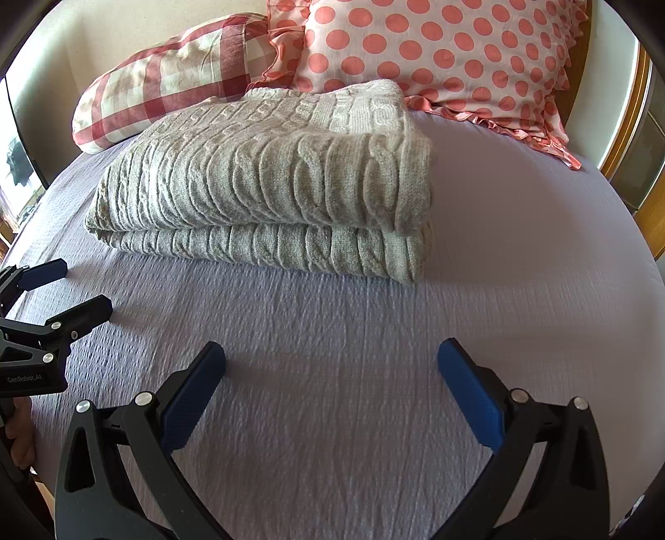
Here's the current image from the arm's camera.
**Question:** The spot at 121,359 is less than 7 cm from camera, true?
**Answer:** no

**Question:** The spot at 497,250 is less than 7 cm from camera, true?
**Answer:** no

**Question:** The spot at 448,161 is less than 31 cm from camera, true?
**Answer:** yes

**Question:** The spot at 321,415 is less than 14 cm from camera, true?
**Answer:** yes

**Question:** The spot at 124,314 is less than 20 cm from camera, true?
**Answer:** yes

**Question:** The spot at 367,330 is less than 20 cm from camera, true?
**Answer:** yes

